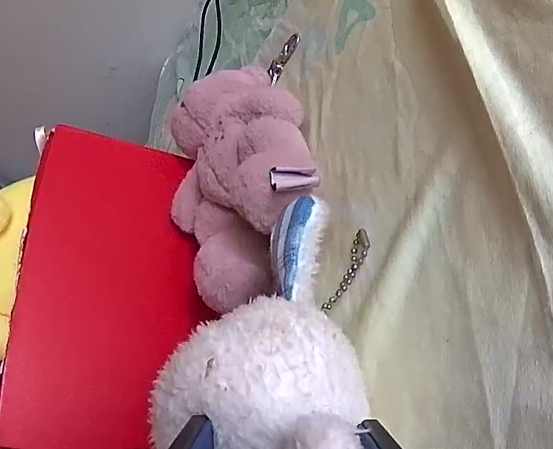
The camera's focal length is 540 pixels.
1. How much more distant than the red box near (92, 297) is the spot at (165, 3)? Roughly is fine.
41 cm
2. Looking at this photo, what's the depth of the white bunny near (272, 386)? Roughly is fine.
13 cm
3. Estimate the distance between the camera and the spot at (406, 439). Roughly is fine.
16 cm
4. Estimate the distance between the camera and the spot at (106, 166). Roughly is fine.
31 cm
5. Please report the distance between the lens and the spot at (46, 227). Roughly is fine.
28 cm
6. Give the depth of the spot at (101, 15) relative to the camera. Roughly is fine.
69 cm
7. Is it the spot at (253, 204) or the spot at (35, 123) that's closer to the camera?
the spot at (253, 204)
